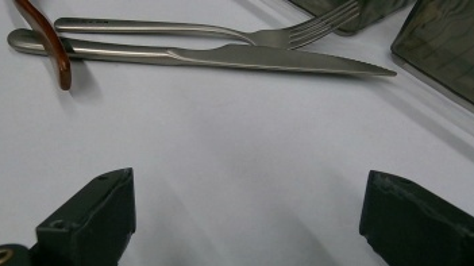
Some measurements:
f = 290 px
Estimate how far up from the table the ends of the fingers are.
The tips are 1.5 centimetres up.
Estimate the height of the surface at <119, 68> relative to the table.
It's 0.0 centimetres up.
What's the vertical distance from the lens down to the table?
It's 11.2 centimetres up.
